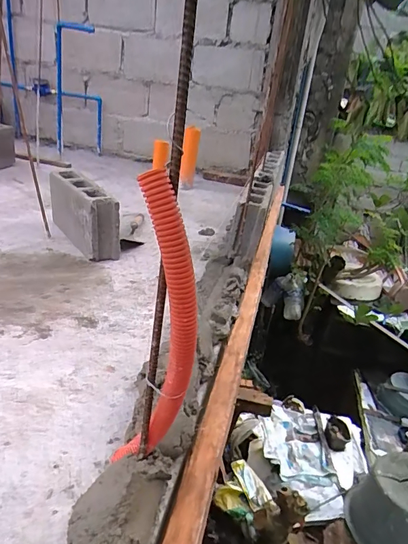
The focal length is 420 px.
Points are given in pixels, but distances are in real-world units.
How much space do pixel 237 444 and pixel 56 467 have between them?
6.405 feet

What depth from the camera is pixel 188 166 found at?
93.27 inches

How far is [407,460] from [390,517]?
413 millimetres

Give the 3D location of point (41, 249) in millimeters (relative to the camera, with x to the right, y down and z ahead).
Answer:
(-556, -78, 1434)

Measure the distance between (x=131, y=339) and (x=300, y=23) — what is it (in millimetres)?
1982

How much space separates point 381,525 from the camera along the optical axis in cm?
180.7

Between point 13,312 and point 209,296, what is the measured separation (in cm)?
51.8

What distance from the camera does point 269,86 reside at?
2601mm

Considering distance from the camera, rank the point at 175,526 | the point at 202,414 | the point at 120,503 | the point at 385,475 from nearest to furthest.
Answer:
the point at 120,503 < the point at 175,526 < the point at 202,414 < the point at 385,475

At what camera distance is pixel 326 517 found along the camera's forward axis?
7.088 feet

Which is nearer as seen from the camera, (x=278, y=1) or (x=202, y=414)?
(x=202, y=414)

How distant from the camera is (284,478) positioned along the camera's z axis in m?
2.425

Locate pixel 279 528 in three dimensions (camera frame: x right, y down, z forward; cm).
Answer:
(31.3, 106.0, 172.7)

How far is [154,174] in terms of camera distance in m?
0.410

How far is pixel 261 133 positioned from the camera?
9.111ft

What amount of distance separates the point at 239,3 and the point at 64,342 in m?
2.058

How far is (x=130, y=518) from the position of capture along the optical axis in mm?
544

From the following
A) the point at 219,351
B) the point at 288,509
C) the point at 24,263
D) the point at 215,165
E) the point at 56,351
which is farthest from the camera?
the point at 215,165

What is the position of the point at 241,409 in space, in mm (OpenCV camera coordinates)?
(133, 482, 1470)

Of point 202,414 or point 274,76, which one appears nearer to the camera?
point 202,414

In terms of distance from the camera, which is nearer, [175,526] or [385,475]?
[175,526]

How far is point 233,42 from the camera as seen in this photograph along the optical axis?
242.9 cm

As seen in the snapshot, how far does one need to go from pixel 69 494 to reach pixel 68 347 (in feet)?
1.232
